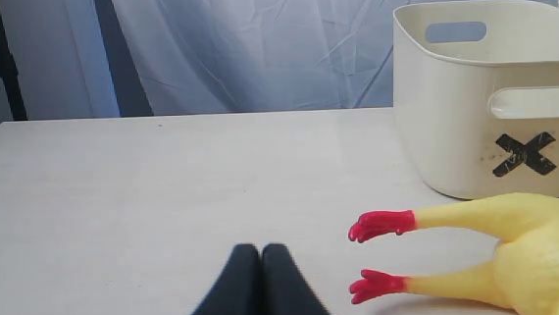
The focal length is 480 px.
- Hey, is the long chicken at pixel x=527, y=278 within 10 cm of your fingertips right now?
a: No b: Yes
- a: No
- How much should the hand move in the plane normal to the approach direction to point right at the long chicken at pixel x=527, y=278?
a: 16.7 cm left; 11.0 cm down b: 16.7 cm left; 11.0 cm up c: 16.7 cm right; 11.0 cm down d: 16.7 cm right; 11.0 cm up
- c: 16.7 cm right; 11.0 cm down
